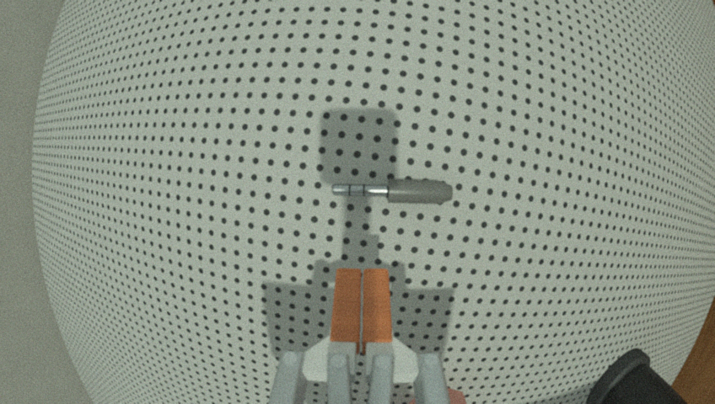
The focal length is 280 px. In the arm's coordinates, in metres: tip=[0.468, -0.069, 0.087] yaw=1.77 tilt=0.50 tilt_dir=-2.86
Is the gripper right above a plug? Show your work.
Plug: at (400, 191)
Spot straight below the gripper: (366, 245)
Error right in the picture ≈ 0.017 m
Error up in the picture ≈ 0.033 m
Picture right, in the arm's axes = (cos(yaw), sin(yaw)) = (cos(1.77), sin(1.77)) = (-0.198, 0.980)
Picture up, in the arm's axes = (-sin(yaw), cos(yaw)) = (-0.980, -0.198)
Move = error right × picture right + error up × picture up = 0.017 × (-0.198, 0.980) + 0.033 × (-0.980, -0.198) = (-0.036, 0.010) m
Target = tip + move = (0.468, -0.069) + (-0.036, 0.010) = (0.432, -0.059) m
Distance to move = √((-0.036)² + 0.010²) = 0.037 m
Lined up (within 0.02 m)? 0.037 ≥ 0.02, so no
